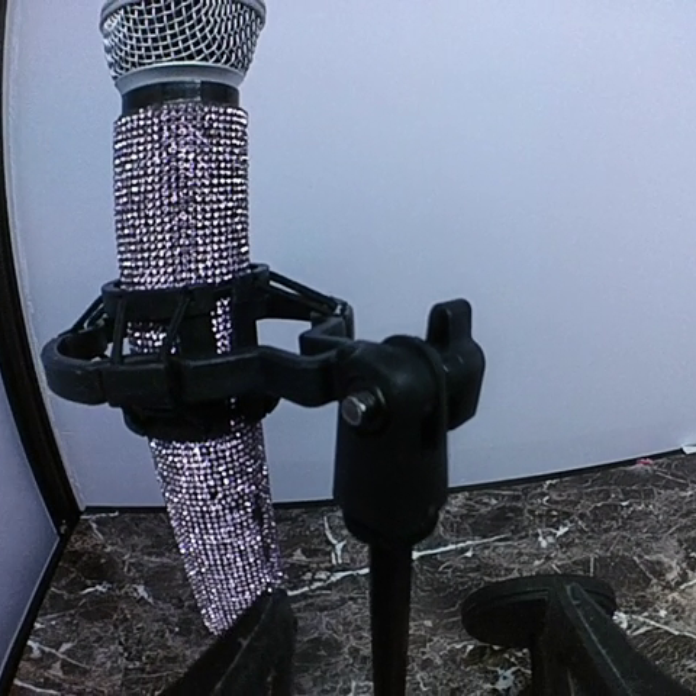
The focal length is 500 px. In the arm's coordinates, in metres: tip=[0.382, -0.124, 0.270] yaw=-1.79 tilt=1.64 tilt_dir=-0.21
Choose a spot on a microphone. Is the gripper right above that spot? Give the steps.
Microphone: pixel (180, 54)
Going straight down, the gripper lands: below the picture
Offset right in the picture ≈ -0.065 m
Offset up in the picture ≈ 0.054 m
Picture right, in the arm's axes = (cos(yaw), sin(yaw)) = (cos(-1.79), sin(-1.79)) = (-0.217, -0.976)
Picture up, in the arm's axes = (-sin(yaw), cos(yaw)) = (0.976, -0.217)
Move = offset right × picture right + offset up × picture up = -0.065 × (-0.217, -0.976) + 0.054 × (0.976, -0.217) = (0.067, 0.052) m
Target = tip + move = (0.382, -0.124) + (0.067, 0.052) = (0.449, -0.072) m
Distance to move = √(0.067² + 0.052²) = 0.085 m
Lined up (within 0.02 m)? 0.085 ≥ 0.02, so no
